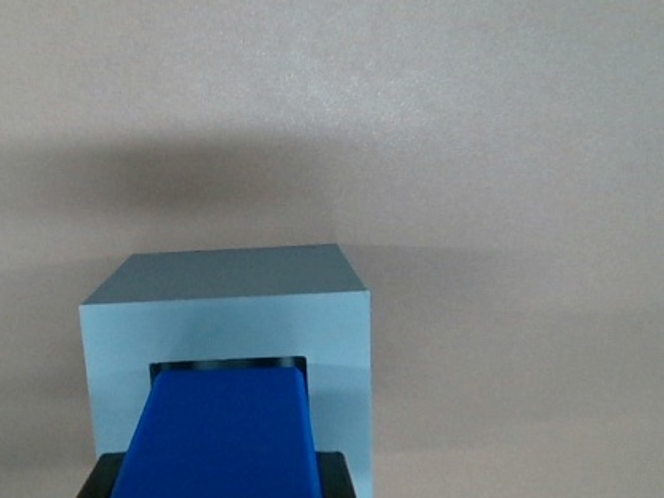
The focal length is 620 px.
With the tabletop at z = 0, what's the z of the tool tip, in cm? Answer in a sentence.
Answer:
The tool tip's height over the tabletop is 12.2 cm.
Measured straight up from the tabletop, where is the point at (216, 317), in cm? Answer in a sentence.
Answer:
The point at (216, 317) is 8.1 cm above the tabletop.
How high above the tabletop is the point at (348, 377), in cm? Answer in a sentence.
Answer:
The point at (348, 377) is 8.1 cm above the tabletop.
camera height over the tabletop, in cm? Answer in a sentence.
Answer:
The lens's height over the tabletop is 26.3 cm.
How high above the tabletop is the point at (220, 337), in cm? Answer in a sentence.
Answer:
The point at (220, 337) is 8.1 cm above the tabletop.
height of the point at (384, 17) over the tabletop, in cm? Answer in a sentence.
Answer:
Relative to the tabletop, the height of the point at (384, 17) is 0.0 cm.
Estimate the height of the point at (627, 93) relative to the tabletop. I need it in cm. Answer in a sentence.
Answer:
Measured up from the tabletop, the point at (627, 93) is at 0.0 cm.
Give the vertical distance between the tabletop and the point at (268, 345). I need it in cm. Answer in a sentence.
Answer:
The point at (268, 345) is 8.1 cm above the tabletop.
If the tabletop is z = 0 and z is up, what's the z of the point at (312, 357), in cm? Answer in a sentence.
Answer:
The point at (312, 357) is 8.1 cm above the tabletop.
